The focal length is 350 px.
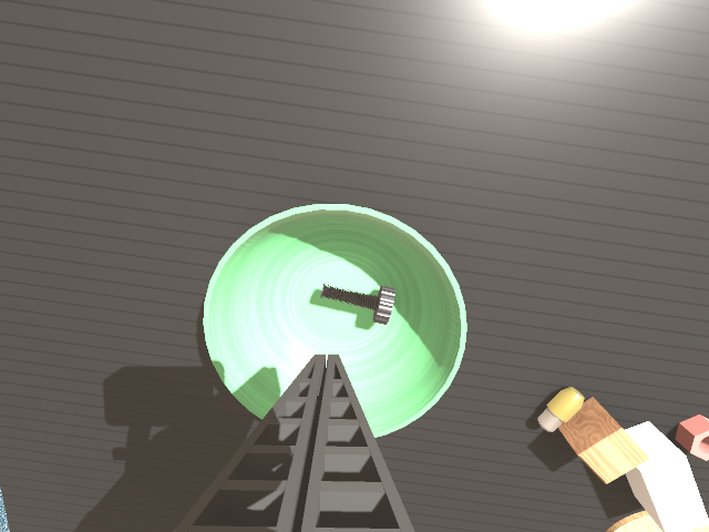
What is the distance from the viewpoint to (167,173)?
225mm

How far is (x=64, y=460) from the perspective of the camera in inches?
11.71

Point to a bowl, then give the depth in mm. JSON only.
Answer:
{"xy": [293, 321], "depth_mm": 247}

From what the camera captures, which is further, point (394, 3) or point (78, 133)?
point (78, 133)

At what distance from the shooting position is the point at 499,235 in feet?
0.751

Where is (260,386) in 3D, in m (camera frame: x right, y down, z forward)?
(-0.059, 0.076, 0.225)

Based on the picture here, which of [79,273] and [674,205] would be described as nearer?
[674,205]

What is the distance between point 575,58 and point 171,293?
29.1cm

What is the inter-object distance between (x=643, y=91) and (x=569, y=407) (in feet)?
0.668

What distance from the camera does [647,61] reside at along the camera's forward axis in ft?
0.648

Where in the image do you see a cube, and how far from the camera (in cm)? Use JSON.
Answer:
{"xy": [602, 442], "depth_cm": 23.3}

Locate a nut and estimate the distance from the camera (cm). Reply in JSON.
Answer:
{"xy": [692, 436], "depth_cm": 25.4}

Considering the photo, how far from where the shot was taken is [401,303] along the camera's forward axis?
23.7cm

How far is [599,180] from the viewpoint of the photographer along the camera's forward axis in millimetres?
217

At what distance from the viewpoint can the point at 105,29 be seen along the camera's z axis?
0.202 meters

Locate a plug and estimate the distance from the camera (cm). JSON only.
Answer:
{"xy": [561, 409], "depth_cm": 24.9}

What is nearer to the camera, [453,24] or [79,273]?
[453,24]

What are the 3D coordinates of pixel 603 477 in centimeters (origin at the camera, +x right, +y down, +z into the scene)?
(16.9, 14.3, 24.1)

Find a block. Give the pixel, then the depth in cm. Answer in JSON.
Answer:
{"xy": [665, 482], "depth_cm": 24.0}

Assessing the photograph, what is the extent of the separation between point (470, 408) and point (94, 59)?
1.105ft

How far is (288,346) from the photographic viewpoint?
0.804 feet

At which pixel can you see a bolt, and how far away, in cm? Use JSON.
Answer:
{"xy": [366, 300], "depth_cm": 22.3}

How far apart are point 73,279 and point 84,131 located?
0.102 meters
